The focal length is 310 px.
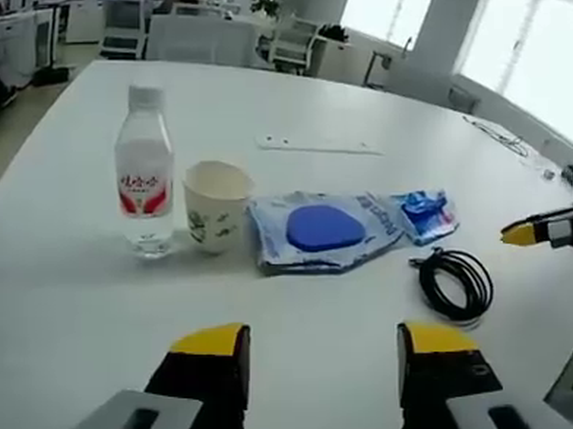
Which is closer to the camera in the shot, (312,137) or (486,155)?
(312,137)

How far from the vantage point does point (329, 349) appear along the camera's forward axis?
26.6 centimetres

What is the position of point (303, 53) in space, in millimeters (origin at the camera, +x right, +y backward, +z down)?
(150, -3111, -1792)

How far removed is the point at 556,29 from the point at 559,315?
2.604 metres

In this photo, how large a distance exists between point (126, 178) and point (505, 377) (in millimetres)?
436

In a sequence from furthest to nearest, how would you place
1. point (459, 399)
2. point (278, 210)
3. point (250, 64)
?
point (250, 64) > point (278, 210) > point (459, 399)

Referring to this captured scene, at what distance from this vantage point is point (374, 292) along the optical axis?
1.094ft

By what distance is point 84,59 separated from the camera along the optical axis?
10.383 feet

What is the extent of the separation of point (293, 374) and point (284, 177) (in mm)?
313

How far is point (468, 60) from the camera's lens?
2.318m

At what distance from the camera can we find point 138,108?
0.213 metres

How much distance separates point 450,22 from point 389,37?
101.6 centimetres

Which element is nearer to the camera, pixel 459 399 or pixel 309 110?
pixel 459 399

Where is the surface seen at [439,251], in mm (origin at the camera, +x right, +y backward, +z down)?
(212, -394, 55)

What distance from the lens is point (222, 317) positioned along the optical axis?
0.271m

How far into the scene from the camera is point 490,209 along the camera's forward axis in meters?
0.577

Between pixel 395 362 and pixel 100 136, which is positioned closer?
pixel 395 362

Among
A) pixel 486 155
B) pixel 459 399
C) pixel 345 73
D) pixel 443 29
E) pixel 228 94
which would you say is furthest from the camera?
pixel 345 73

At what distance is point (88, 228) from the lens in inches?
12.01

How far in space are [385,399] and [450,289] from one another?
194mm

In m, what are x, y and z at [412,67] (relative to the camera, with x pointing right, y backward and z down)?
(1.323, -2.830, -1.566)

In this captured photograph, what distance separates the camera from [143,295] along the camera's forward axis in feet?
0.872

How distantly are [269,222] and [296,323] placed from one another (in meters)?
0.129
